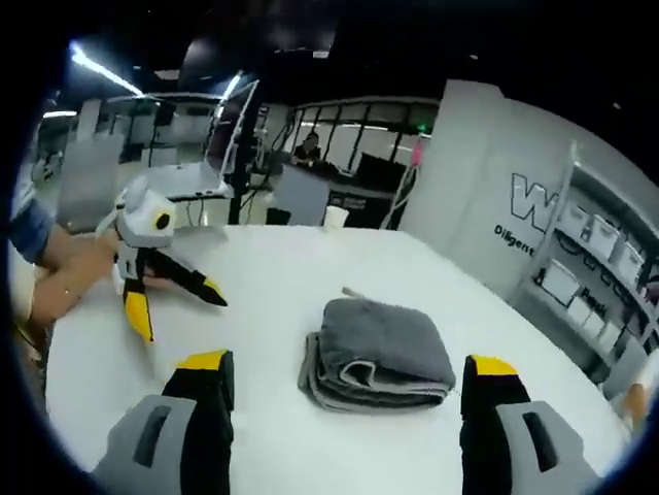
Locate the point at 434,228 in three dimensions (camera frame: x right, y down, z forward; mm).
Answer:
(1085, -333, 2381)

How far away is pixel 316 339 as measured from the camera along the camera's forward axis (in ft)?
0.903

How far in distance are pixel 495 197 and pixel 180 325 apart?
2.644 meters

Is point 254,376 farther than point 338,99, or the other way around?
point 338,99

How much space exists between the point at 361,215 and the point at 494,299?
1.955 m

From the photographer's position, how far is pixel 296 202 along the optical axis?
2515 mm

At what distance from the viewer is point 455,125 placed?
1952 millimetres

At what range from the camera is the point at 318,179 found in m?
2.157

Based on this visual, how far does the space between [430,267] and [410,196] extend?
2.048 m

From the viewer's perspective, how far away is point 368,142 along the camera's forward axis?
3.764 metres

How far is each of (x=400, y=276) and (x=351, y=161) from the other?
4.087 meters

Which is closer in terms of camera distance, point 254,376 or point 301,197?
point 254,376

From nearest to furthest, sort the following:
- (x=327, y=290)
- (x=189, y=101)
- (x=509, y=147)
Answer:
(x=327, y=290) < (x=509, y=147) < (x=189, y=101)

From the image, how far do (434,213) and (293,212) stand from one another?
65.88 inches

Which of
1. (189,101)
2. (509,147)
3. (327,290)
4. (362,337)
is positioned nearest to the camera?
(362,337)

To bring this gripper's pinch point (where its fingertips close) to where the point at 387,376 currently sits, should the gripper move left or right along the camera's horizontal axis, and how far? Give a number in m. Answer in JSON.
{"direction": "right", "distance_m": 0.036}

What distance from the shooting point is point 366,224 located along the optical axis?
257.9cm

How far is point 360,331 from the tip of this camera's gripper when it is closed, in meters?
0.099

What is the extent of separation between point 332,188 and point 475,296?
5.677ft

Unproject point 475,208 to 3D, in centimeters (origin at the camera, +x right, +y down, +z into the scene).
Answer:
(151.1, -54.2, 208.9)

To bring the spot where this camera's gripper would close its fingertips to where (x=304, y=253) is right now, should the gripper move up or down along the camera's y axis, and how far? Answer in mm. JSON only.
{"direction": "up", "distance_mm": 65}

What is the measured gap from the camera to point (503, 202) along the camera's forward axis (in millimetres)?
1837

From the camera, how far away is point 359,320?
0.246 m

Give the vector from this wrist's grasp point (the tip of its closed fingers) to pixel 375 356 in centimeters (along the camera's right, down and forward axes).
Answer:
(2.0, 3.7, 5.9)

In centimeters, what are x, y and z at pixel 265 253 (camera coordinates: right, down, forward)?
(-17.7, -0.9, 48.6)

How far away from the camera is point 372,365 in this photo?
183mm

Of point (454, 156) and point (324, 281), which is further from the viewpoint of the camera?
point (454, 156)
